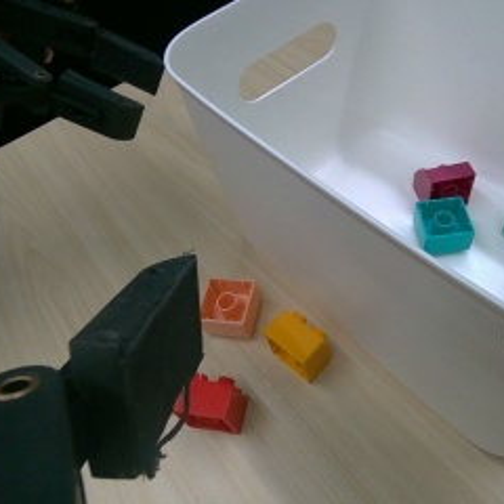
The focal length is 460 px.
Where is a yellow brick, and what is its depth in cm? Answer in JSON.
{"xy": [299, 347], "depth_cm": 25.2}
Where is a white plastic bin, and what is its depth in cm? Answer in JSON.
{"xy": [374, 276], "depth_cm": 17.9}
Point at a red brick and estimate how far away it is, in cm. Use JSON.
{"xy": [217, 406], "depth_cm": 23.7}
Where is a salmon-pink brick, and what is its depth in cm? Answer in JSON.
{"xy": [232, 309], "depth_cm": 28.2}
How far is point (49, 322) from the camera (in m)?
0.318
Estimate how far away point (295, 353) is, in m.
0.250
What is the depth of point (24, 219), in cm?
38.3
